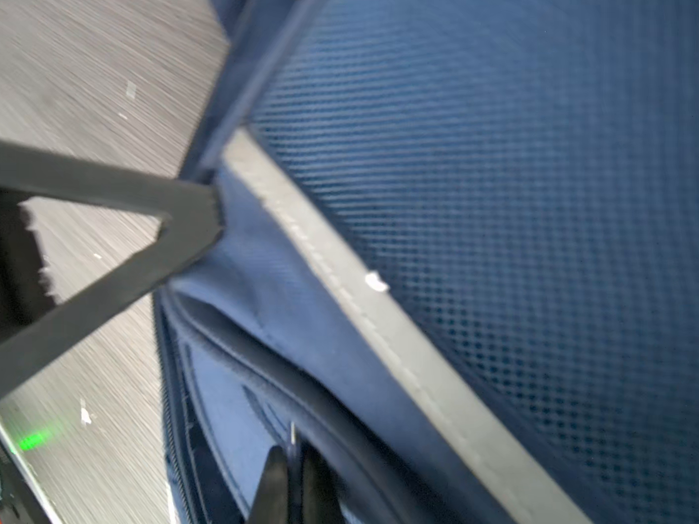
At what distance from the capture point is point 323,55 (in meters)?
0.068

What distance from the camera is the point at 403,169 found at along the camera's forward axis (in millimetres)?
65

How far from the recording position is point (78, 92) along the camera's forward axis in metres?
0.243

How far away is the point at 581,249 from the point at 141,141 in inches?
10.31

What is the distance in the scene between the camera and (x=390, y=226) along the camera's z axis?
2.59 inches

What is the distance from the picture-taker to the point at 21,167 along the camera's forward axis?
0.063 metres

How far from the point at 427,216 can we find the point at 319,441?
0.181 ft

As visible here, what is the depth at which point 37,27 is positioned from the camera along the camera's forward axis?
0.260 metres

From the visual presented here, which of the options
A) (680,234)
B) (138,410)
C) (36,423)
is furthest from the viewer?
(36,423)

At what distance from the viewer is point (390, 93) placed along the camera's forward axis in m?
0.065

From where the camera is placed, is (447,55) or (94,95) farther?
(94,95)

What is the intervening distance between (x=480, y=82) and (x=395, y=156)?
18 mm

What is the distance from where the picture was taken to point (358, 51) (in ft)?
0.218

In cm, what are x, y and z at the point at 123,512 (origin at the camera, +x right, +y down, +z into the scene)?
(-18.0, 18.7, 23.6)

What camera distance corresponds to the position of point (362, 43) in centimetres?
6.6

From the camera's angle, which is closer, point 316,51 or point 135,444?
point 316,51

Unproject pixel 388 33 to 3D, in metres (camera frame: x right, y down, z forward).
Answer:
(0.007, -0.040, 0.065)

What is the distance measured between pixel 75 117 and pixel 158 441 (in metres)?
0.249

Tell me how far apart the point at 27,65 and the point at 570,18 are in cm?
40.7

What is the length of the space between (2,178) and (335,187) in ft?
0.231

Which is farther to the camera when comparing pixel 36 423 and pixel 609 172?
pixel 36 423

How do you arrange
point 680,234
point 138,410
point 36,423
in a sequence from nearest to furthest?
point 680,234 < point 138,410 < point 36,423

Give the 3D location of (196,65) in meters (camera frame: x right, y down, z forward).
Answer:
(-0.101, -0.120, 0.208)
